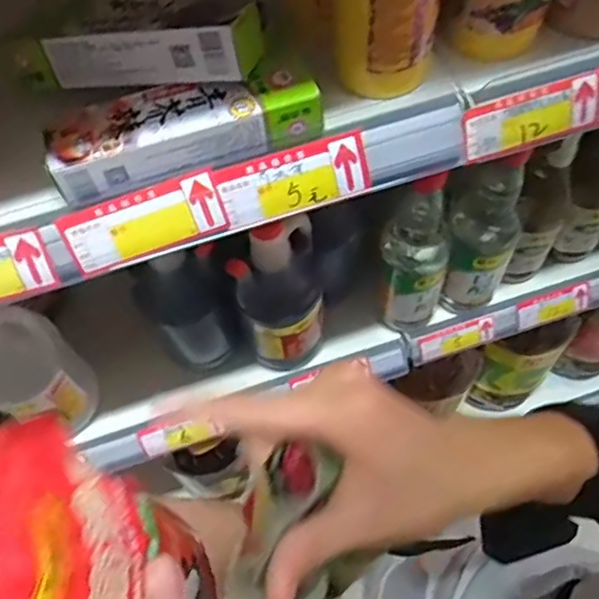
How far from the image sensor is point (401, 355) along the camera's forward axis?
0.683 m

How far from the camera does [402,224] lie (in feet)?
1.795

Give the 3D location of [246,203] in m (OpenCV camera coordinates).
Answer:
(-0.031, -0.056, 0.356)

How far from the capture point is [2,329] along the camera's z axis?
49.6 centimetres

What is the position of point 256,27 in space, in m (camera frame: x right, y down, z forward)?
(-0.024, -0.149, 0.337)

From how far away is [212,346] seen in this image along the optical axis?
0.639 metres

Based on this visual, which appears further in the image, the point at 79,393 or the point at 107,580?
the point at 79,393

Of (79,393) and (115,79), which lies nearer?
(115,79)

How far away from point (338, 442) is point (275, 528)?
0.048m

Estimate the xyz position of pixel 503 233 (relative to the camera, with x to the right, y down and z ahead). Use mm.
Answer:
(201, -65, 607)

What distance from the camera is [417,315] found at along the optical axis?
636 mm

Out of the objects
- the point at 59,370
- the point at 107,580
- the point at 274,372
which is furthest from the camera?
the point at 274,372

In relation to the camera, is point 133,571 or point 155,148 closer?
point 133,571

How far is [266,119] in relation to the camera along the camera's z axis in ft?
1.087

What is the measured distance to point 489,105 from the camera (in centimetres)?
36.9

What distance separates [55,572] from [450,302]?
0.554m

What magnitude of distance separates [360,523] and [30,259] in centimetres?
22.5

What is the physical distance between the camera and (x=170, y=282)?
540 millimetres

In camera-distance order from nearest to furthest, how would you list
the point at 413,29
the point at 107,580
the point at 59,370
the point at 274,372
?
the point at 107,580 < the point at 413,29 < the point at 59,370 < the point at 274,372

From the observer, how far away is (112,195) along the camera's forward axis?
338 millimetres

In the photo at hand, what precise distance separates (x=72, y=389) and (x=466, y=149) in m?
0.420

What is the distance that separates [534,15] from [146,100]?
22.7cm

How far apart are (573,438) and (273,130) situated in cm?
25.1
